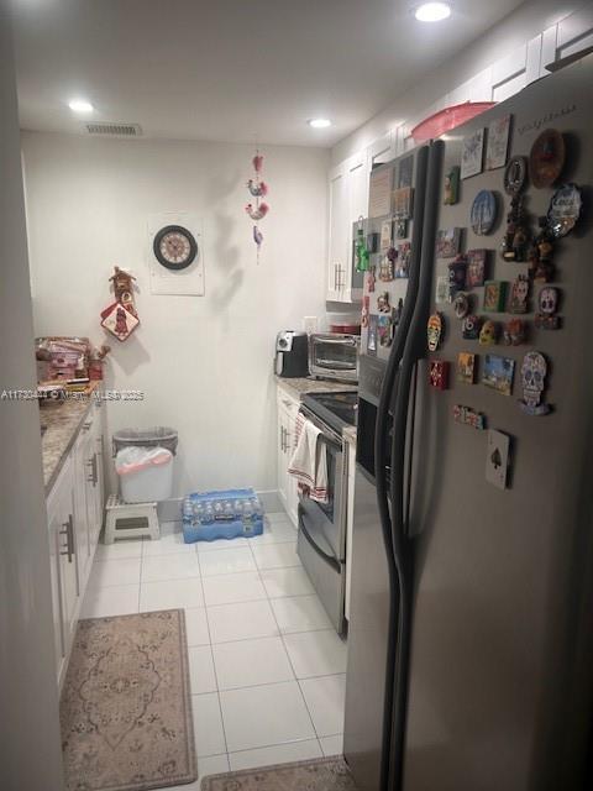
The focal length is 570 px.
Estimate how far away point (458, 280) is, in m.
1.166
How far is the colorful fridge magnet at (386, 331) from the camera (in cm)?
152.1
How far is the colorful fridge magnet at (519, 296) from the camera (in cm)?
98.5
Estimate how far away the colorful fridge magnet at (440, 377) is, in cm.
123.1
